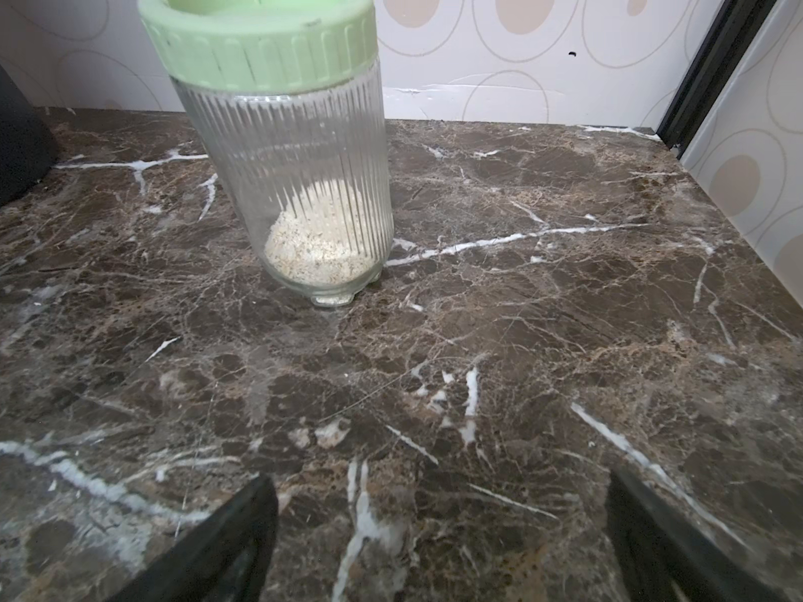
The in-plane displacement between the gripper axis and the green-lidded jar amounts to 5 cm left and 10 cm up.
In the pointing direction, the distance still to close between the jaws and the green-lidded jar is 6 cm.
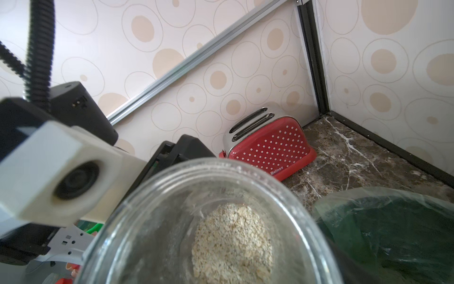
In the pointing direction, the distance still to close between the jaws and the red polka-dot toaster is 35 cm.
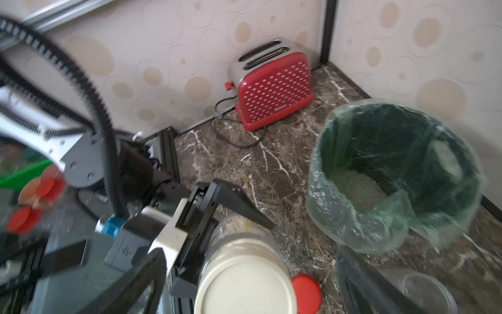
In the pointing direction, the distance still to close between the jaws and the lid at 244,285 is 2 cm.
